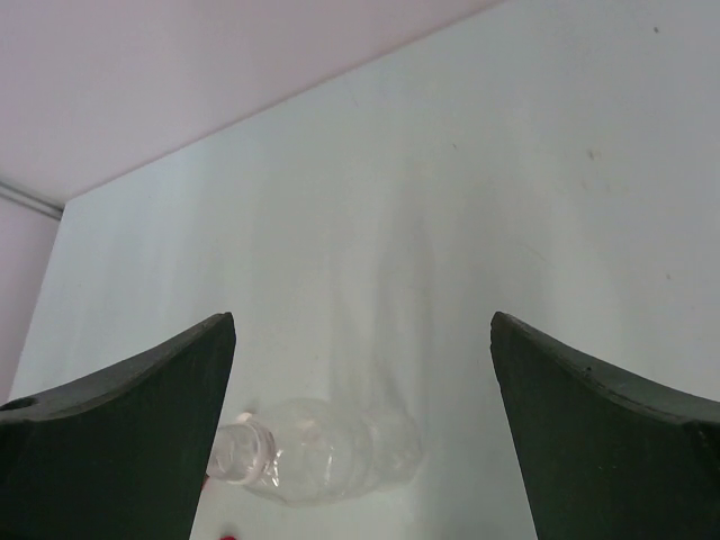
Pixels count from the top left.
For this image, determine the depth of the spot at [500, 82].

46.7 centimetres

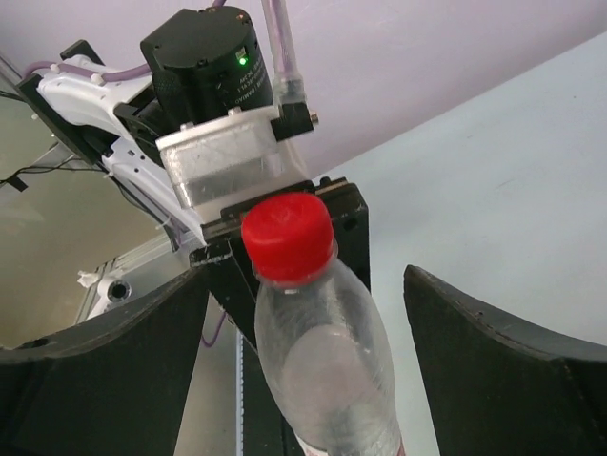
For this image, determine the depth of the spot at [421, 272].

13.0 centimetres

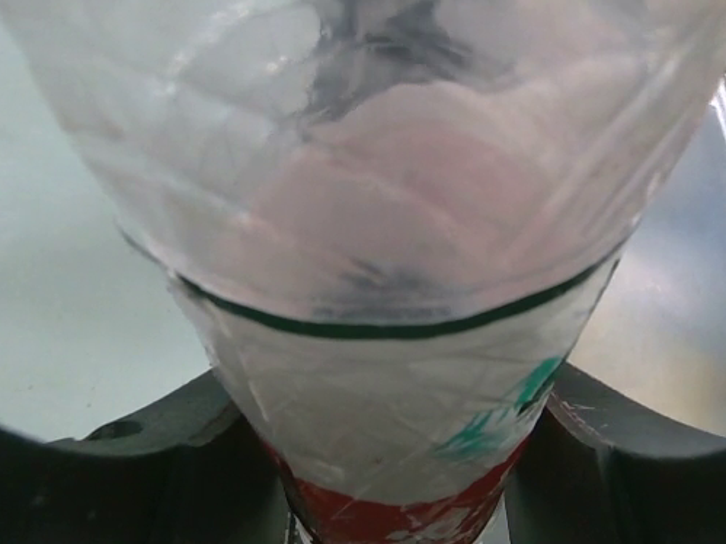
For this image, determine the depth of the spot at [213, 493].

7.5 centimetres

